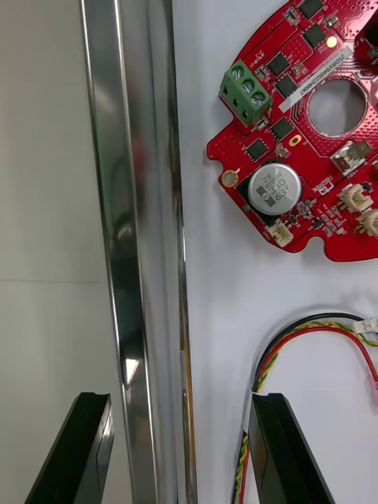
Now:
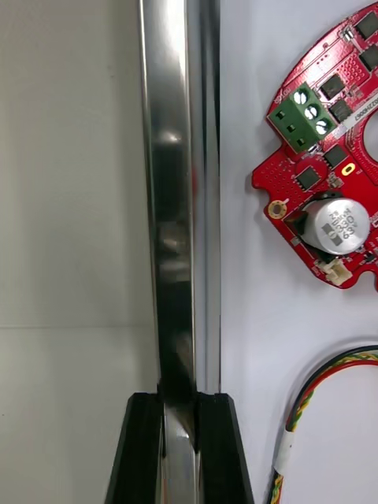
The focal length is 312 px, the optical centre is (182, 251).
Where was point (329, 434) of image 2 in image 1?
[294, 398]
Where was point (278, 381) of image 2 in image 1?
[243, 343]
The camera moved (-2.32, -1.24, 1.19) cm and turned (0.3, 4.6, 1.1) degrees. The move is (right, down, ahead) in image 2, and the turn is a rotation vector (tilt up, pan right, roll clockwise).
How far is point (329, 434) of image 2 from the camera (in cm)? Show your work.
Match in image 1: (294, 398)
Lens distortion: small
Corrected for the turn = (294, 398) rotated by (-0.3, -4.6, -1.1) degrees = (269, 394)
Disparity in x = 269 - 329 = -60 px
Pixels from centre = 269 - 182 = 87 px
Depth = (focal length * move right - pixels from centre * move ahead) / disparity = (312 * (-2.32) - 87 * 1.19) / (-60) = (-723.84 - 103.53) / (-60) = -827.37 / (-60) = 13.8 cm
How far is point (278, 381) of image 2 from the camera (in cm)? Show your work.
Match in image 1: (243, 343)
Lens distortion: small
Corrected for the turn = (243, 343) rotated by (-0.3, -4.6, -1.1) degrees = (219, 343)
Disparity in x = 219 - 278 = -59 px
Pixels from centre = 219 - 182 = 37 px
Depth = (focal length * move right - pixels from centre * move ahead) / disparity = (312 * (-2.32) - 37 * 1.19) / (-59) = (-723.84 - 44.03) / (-59) = -767.87 / (-59) = 13.0 cm
